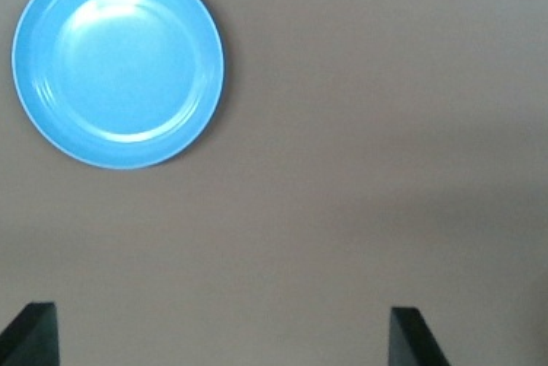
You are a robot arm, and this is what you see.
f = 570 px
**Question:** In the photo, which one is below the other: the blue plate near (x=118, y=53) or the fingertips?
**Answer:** In the photo, the fingertips are below the blue plate near (x=118, y=53).

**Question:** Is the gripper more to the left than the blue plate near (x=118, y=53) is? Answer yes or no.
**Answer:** no

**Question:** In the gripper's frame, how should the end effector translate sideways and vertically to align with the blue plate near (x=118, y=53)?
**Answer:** It's 12.7cm left and 7.4cm up in the gripper's frame.

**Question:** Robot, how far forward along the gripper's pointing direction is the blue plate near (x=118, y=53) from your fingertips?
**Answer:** 39.2cm more.

